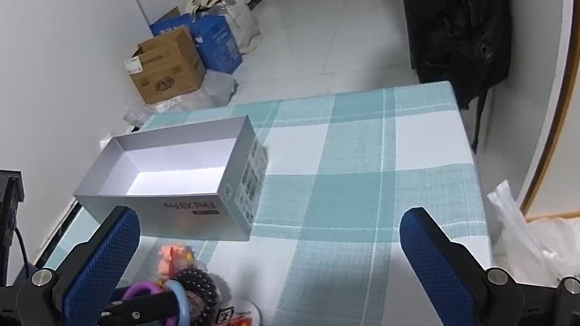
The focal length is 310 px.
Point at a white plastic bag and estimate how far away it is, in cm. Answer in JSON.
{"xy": [216, 89], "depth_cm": 124.8}
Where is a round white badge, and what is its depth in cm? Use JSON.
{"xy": [236, 323], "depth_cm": 18.1}
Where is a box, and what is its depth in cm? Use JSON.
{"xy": [166, 67], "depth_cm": 115.3}
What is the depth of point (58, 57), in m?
0.922
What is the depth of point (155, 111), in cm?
117.7
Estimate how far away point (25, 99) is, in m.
0.801
